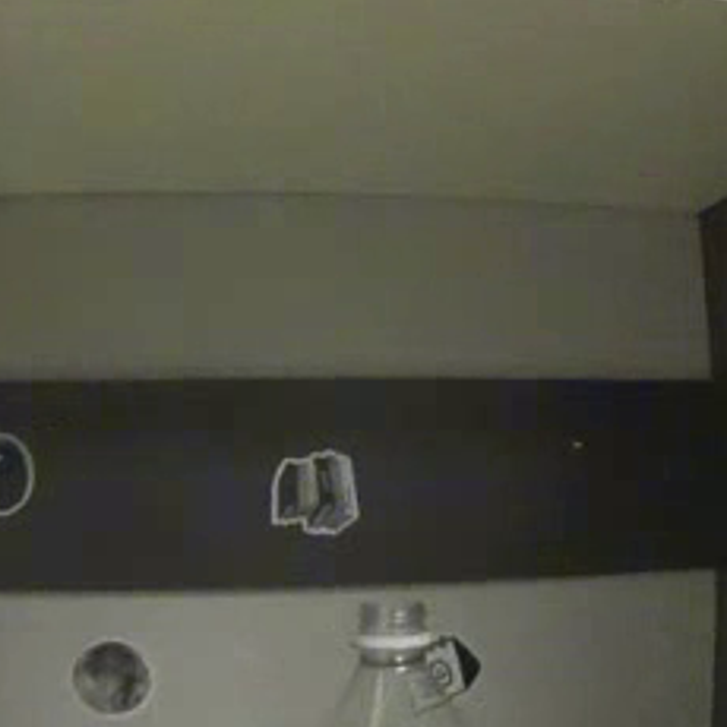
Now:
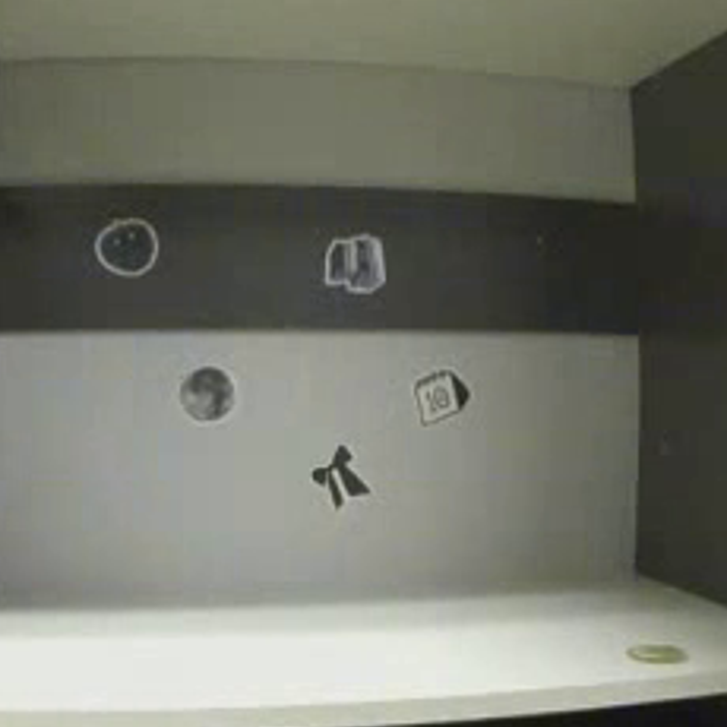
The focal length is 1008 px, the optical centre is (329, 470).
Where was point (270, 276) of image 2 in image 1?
[196, 512]
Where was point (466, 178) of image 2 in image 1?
[475, 352]
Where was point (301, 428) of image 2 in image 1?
[244, 722]
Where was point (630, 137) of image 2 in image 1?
[703, 283]
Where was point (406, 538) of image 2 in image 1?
out of view
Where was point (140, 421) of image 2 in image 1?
[22, 714]
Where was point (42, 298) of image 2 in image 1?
out of view
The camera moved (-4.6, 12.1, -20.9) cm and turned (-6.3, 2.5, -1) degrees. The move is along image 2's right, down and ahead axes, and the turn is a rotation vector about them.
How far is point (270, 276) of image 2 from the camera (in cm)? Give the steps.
Same point in image 1: (196, 512)
Lens distortion: too large to triangulate
Depth ≈ 69.3 cm
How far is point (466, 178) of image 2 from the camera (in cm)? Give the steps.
Same point in image 1: (475, 352)
Lens distortion: too large to triangulate
Depth ≈ 71.3 cm
